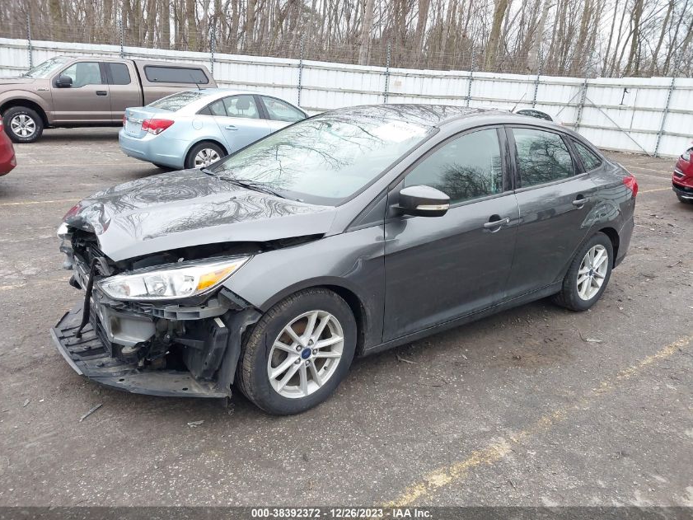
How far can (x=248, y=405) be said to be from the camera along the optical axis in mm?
3085

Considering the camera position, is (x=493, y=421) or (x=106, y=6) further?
(x=106, y=6)

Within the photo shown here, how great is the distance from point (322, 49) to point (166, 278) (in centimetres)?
1829

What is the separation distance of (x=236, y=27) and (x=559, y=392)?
25644mm

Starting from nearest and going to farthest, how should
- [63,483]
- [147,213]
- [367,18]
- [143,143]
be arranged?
[63,483] → [147,213] → [143,143] → [367,18]

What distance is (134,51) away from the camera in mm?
16803

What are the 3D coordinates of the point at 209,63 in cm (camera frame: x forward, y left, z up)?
(1721, 431, 618)

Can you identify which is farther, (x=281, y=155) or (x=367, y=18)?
(x=367, y=18)

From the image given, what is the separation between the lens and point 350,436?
2898 millimetres

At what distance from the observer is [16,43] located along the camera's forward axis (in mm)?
15330

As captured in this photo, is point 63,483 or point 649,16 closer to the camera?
point 63,483

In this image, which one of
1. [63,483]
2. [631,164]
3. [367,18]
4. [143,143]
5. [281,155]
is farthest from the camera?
[367,18]

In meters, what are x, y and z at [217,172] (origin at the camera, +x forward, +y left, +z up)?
(3.98, 0.94, 0.64)

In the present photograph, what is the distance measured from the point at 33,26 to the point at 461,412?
1810cm

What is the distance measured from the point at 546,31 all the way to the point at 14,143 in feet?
99.6

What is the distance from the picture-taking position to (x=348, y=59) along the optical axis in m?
19.8

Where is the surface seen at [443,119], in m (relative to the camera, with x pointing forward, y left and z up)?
(3.75, -0.67, 0.96)

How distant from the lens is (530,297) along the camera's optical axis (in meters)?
4.20

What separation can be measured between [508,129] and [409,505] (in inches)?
106

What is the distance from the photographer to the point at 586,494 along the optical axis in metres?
2.61

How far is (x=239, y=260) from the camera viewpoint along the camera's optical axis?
2706 millimetres

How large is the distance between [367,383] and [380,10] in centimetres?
2965

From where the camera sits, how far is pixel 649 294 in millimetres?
5309
